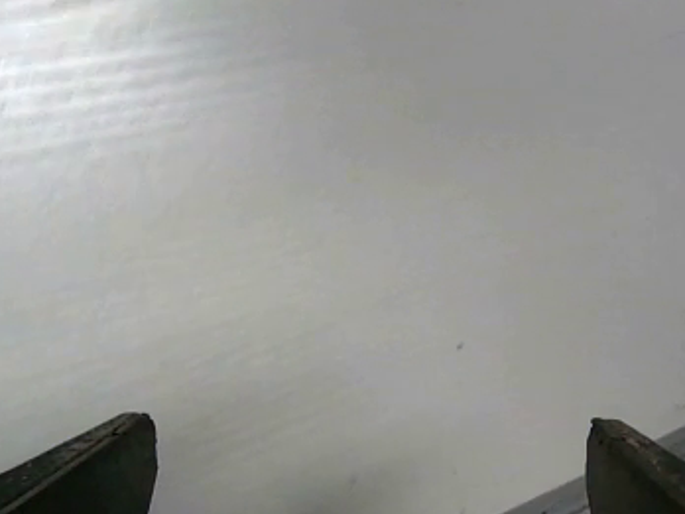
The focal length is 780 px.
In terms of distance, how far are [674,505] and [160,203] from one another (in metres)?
0.182

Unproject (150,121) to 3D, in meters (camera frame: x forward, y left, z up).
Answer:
(0.240, 0.057, 0.040)

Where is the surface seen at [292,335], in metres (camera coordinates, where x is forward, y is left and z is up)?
(0.254, 0.016, -0.026)

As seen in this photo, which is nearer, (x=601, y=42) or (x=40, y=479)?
(x=40, y=479)

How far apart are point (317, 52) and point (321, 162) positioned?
0.035 metres

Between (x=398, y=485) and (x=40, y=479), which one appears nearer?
(x=40, y=479)

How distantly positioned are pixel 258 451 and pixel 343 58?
13.1cm

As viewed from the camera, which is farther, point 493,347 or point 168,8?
point 493,347

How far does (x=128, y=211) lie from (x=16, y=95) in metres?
0.043

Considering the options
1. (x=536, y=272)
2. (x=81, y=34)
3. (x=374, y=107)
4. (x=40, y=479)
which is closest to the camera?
(x=40, y=479)

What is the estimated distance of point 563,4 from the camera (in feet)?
0.946

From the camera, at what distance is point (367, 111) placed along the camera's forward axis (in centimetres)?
26.3

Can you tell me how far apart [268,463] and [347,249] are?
7.6 centimetres

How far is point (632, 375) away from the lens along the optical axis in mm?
300

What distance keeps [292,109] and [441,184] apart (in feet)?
0.189

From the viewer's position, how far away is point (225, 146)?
247 mm

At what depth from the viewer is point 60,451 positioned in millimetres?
122

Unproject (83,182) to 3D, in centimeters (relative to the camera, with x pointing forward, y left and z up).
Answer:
(23.3, 7.5, 2.1)

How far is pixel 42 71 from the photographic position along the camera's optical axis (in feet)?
0.754

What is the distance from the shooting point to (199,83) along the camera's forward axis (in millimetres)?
245

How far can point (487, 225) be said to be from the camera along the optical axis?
0.911 ft

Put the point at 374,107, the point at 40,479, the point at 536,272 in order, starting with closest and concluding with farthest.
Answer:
the point at 40,479, the point at 374,107, the point at 536,272

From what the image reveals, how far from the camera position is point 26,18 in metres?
0.229
